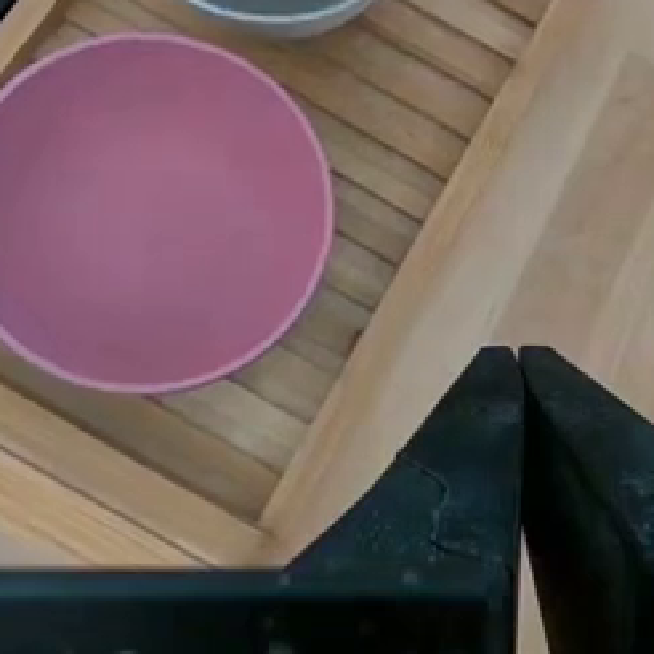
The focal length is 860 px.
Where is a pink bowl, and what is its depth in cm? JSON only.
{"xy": [139, 200], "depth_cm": 38.9}
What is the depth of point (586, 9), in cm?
50.7
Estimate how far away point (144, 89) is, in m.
0.382
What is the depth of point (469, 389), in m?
0.087
